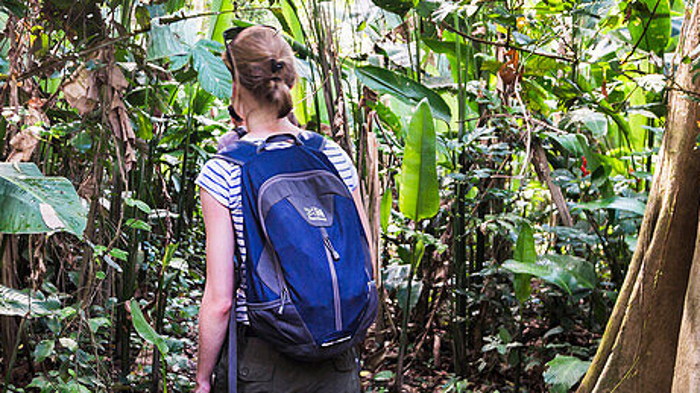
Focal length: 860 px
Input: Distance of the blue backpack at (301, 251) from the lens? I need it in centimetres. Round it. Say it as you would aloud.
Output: one hundred ninety-nine centimetres
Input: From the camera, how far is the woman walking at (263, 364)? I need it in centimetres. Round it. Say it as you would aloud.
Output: two hundred five centimetres
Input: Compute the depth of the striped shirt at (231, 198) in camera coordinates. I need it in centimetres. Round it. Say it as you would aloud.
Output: two hundred two centimetres
